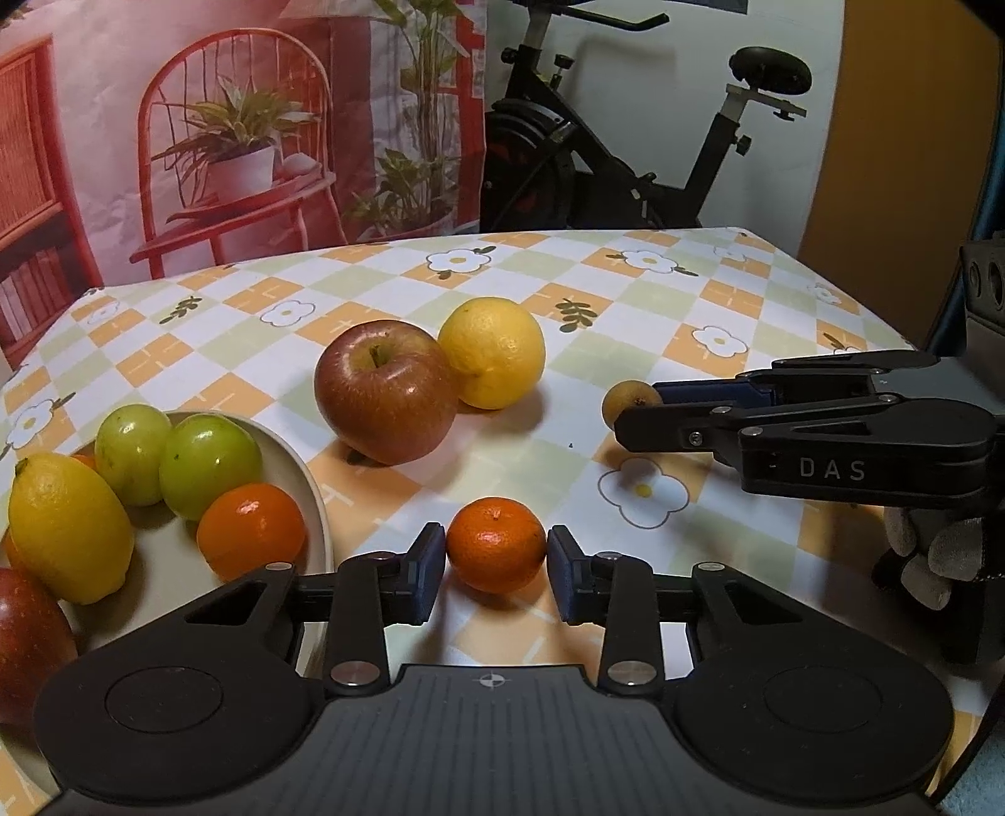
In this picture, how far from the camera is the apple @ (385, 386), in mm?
Somewhere near 184mm.
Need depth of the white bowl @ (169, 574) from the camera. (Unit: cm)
Close to 15.8cm.
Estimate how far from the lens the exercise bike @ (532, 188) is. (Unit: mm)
It's 1245mm away.
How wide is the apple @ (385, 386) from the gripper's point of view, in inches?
Around 2.2in, I'd say.
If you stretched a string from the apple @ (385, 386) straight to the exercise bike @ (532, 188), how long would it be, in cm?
The distance is about 126.4cm.
